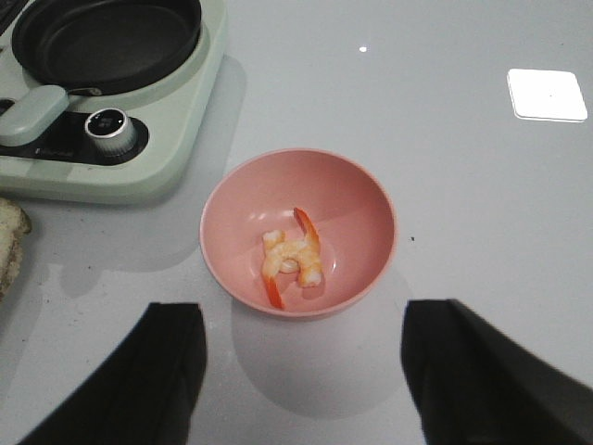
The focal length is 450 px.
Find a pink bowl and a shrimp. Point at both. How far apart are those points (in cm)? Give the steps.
Pink bowl: pixel (252, 203), depth ~ 35.6 cm
Shrimp: pixel (287, 255), depth ~ 34.3 cm
Offset across the image ~ 4.8 cm
Depth offset = 35.6 - 34.3 = 1.3 cm
Straight-line distance = sqrt(offset across the image**2 + depth offset**2) = sqrt(4.8**2 + 1.3**2) = 5.0 cm
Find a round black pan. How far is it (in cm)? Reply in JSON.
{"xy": [114, 46], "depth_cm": 42.5}
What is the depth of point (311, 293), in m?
0.337
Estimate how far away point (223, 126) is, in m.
0.444
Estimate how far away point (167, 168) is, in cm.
34.7
